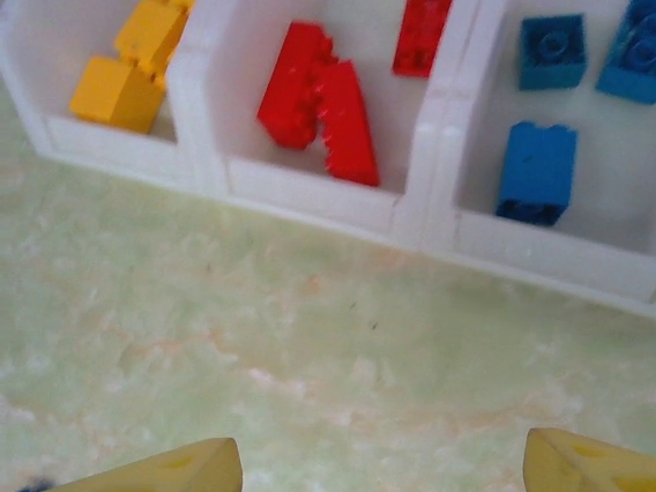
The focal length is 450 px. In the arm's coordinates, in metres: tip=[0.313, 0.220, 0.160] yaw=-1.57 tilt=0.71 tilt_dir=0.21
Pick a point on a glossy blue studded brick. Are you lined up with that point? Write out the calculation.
Glossy blue studded brick: at (552, 58)
Going straight down, the gripper lands at: (429, 417)
Gap right in the image ≈ 0.076 m
Gap up in the image ≈ 0.183 m
Image right, in the arm's axes = (cos(yaw), sin(yaw)) = (cos(-1.57), sin(-1.57)) = (0.001, -1.000)
Image up, in the arm's axes = (-sin(yaw), cos(yaw)) = (1.000, 0.001)
Move = gap right * image right + gap up * image up = 0.076 * (0.001, -1.000) + 0.183 * (1.000, 0.001) = (0.183, -0.076) m
Target = tip + move = (0.313, 0.220) + (0.183, -0.076) = (0.496, 0.144) m
Length of the move = sqrt(0.183^2 + (-0.076)^2) = 0.198 m
Lined up (within 0.02 m)? 0.198 >= 0.02, so no
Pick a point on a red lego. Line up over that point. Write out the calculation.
Red lego: at (285, 114)
Going straight down, the gripper lands at: (429, 417)
Gap right in the image ≈ -0.067 m
Gap up in the image ≈ 0.160 m
Image right, in the arm's axes = (cos(yaw), sin(yaw)) = (cos(-1.57), sin(-1.57)) = (0.001, -1.000)
Image up, in the arm's axes = (-sin(yaw), cos(yaw)) = (1.000, 0.001)
Move = gap right * image right + gap up * image up = -0.067 * (0.001, -1.000) + 0.160 * (1.000, 0.001) = (0.160, 0.067) m
Target = tip + move = (0.313, 0.220) + (0.160, 0.067) = (0.473, 0.287) m
Length of the move = sqrt(0.160^2 + 0.067^2) = 0.173 m
Lined up to begin with (within 0.02 m)? 0.173 >= 0.02, so no
